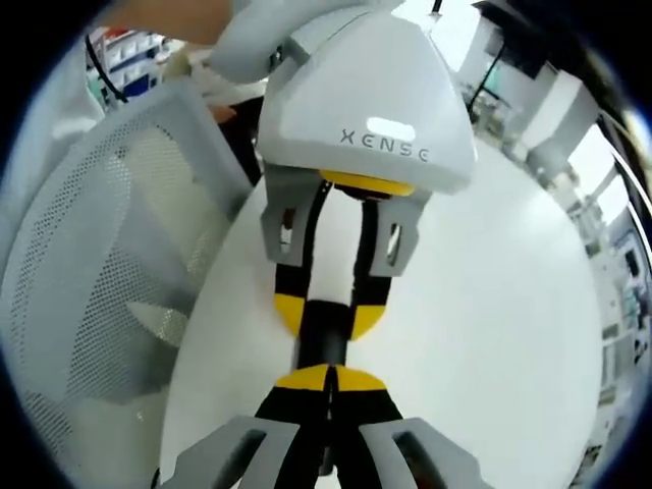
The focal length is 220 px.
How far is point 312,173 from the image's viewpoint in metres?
0.101

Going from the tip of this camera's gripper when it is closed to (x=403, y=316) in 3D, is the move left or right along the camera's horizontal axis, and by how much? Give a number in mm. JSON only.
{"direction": "right", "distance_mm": 61}

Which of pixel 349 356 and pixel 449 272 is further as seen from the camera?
pixel 449 272

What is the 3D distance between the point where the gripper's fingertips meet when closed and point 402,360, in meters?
0.080

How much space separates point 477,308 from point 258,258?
0.816ft

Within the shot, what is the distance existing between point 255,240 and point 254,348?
103 mm

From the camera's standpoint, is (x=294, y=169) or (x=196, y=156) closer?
(x=294, y=169)

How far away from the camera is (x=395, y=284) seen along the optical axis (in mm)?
205

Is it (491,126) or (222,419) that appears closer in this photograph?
(222,419)

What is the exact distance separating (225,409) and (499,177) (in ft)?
2.090

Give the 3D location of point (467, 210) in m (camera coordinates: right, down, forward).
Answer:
(0.215, -0.077, 0.277)

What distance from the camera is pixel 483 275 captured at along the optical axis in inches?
8.96

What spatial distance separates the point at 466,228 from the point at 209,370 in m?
0.345

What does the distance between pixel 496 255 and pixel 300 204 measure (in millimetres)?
299

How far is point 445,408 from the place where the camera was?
0.153m

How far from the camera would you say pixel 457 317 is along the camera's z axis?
0.649 feet

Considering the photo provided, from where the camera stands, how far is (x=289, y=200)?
0.109 m

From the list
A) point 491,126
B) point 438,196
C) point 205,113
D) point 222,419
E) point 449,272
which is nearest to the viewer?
point 222,419

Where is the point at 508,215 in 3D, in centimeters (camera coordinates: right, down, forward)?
(35.1, -8.6, 30.4)

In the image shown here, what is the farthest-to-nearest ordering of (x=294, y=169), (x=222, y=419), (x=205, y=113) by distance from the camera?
(x=205, y=113), (x=222, y=419), (x=294, y=169)

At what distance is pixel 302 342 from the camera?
15.8 centimetres

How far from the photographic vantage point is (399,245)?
4.80 inches

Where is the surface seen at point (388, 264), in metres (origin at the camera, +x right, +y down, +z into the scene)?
(0.037, 0.003, 0.127)

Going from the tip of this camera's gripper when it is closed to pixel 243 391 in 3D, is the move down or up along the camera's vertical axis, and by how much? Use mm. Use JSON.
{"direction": "down", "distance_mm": 52}

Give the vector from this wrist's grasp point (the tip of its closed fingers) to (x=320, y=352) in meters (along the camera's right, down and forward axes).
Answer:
(-0.017, 0.014, 0.023)

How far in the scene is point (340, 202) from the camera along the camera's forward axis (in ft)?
0.793

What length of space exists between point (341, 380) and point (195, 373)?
0.453 ft
